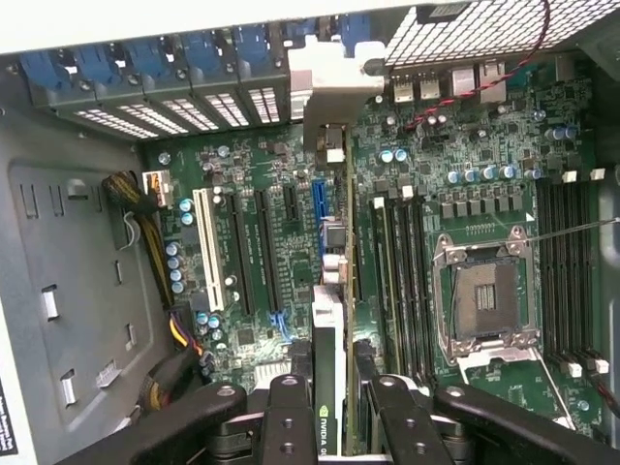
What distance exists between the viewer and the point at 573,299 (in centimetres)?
28.8

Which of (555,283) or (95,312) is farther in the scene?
(555,283)

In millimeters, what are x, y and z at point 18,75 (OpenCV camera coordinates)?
(-120, -67, 156)

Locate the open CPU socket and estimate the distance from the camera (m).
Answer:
[484,296], 0.289 m

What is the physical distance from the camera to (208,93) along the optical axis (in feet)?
0.58

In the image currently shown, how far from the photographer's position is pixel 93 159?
20.9cm

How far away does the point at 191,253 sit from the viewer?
28.0 cm

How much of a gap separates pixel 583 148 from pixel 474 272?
0.401 feet

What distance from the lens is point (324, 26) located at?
15.7 centimetres

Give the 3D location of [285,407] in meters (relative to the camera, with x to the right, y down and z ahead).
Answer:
(-0.006, 0.041, 0.092)

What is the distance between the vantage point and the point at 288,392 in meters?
0.10

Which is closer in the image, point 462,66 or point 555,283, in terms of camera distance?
point 462,66

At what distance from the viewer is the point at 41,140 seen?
167mm

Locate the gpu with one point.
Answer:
[333, 320]

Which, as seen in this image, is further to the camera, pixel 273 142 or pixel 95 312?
pixel 273 142

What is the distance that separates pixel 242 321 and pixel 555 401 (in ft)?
0.84

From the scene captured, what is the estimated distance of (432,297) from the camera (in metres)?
0.29

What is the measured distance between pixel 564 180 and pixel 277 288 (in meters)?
0.22
